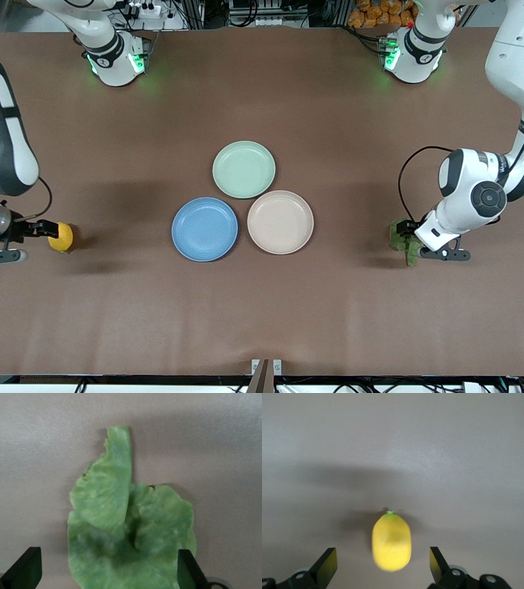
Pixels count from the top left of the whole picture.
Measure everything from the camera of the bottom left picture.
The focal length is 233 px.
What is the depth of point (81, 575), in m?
0.187
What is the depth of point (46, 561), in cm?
18.7
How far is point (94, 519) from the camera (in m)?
0.169
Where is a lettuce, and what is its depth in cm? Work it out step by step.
Location: (129, 544)
Endpoints: (67, 518), (193, 511)
Size in pixels = √((193 - 67)² + (518 - 511)²) = 126 px
Physical size ≈ 9.6 cm
Depth = focal length · physical size / size in pixels = 233 · 9.6 / 126 = 17.8 cm
